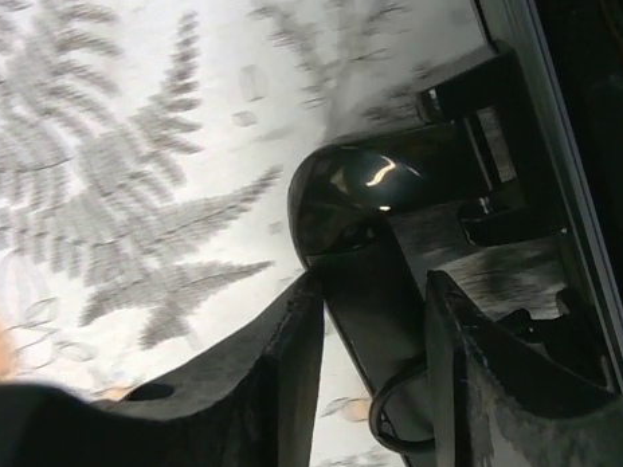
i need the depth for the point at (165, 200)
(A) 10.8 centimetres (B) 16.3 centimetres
(B)
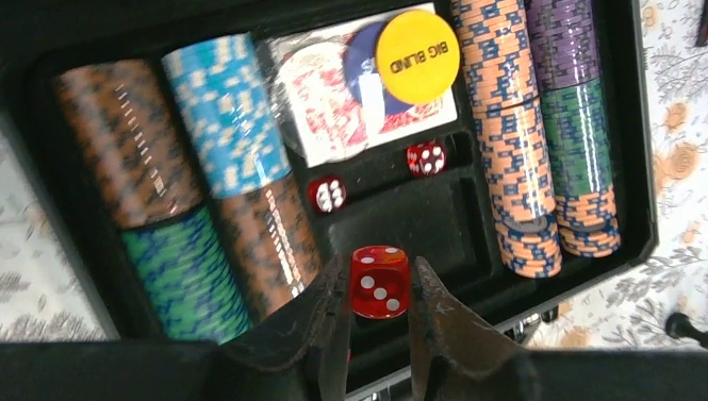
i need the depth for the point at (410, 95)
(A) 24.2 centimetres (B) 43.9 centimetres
(A)
